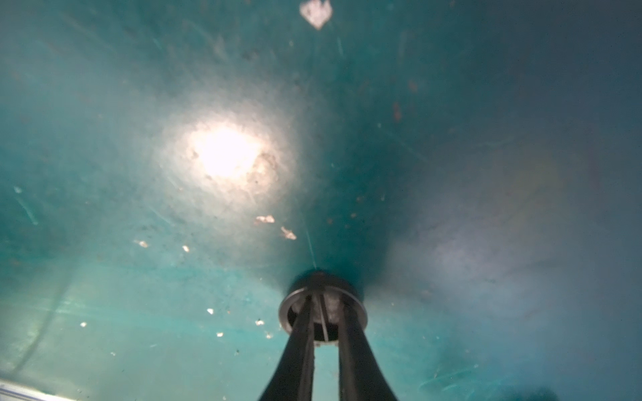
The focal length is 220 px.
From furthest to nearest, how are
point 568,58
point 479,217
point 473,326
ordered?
point 473,326 → point 479,217 → point 568,58

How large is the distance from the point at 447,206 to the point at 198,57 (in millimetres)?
86

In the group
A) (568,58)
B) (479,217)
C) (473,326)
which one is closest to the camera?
(568,58)

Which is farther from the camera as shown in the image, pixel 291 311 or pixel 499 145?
pixel 291 311

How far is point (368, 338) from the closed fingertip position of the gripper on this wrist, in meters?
0.030

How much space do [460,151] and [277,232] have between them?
0.066 m

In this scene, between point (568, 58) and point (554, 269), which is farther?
point (554, 269)

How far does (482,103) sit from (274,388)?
3.62 inches

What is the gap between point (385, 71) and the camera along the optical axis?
60 millimetres

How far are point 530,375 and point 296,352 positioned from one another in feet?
0.421

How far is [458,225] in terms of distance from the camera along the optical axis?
79mm

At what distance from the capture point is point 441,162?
0.070m

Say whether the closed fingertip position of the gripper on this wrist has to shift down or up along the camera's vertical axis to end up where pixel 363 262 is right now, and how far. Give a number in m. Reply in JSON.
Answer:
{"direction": "up", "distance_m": 0.025}

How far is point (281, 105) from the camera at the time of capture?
0.213 ft

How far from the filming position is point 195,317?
4.26 inches

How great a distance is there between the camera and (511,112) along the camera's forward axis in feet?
0.205

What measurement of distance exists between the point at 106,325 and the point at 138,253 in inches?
2.27

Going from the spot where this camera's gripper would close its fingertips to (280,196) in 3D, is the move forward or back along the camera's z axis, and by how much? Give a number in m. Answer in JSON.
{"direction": "back", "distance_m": 0.017}

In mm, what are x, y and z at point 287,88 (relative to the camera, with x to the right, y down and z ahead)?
(-9, -27, 63)

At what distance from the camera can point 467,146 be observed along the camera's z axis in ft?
0.220

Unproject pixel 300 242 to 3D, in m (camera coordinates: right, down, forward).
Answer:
(-0.007, 0.018, 0.086)

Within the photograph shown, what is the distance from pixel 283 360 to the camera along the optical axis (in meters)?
0.070

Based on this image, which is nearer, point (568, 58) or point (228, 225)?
point (568, 58)

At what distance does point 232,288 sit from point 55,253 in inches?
2.97

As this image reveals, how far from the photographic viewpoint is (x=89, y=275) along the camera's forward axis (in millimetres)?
100

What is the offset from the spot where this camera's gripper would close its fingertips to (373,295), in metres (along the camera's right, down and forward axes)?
(0.022, -0.010, 0.000)

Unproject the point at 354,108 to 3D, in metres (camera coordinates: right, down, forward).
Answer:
(0.010, -0.022, 0.064)
